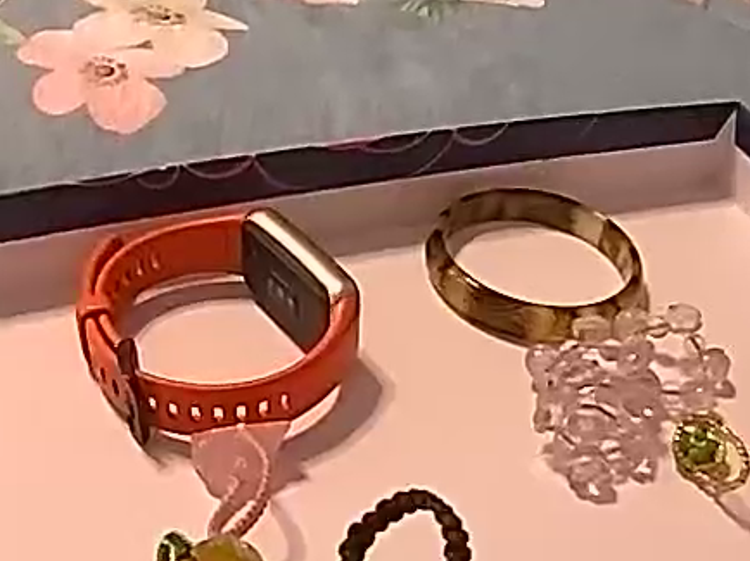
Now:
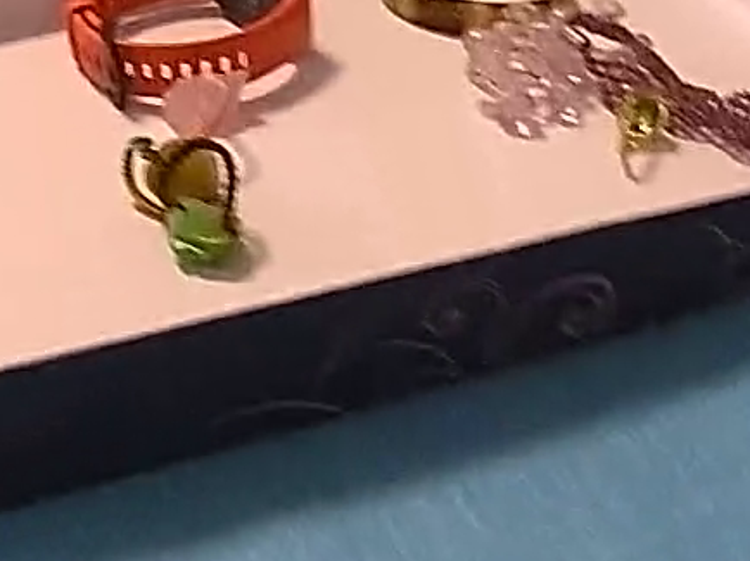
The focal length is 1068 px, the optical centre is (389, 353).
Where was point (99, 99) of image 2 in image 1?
[117, 422]
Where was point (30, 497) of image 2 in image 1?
out of view
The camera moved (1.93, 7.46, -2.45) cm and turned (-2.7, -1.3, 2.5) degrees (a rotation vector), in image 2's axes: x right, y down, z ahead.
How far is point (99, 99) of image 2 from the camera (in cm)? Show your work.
Same point in image 1: (117, 422)
Lens distortion: too large to triangulate
Depth by eye: about 27.0 cm
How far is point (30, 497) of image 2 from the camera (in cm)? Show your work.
Same point in image 1: out of view, so can't triangulate
Depth by eye: about 17.5 cm
